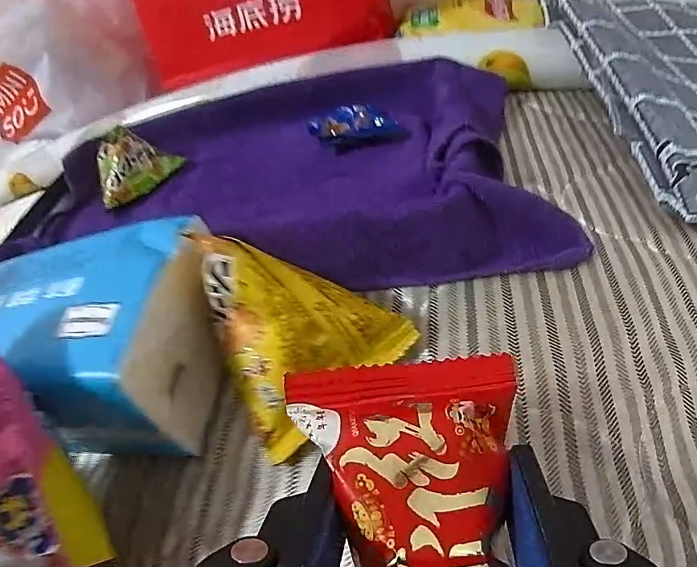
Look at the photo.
### Camera distance of the spot at pixel (571, 483)? (Unit: millimeters)
134

### Where along the depth axis is the spot at pixel (60, 30), counting from the camera? (Unit: millimeters)
386

### How far from the spot at pixel (60, 30) is the spot at pixel (183, 486)? (Unit: millimeters)
457

### How far off is the spot at pixel (539, 562) from whoever took this picture? (Unit: millimeters)
69

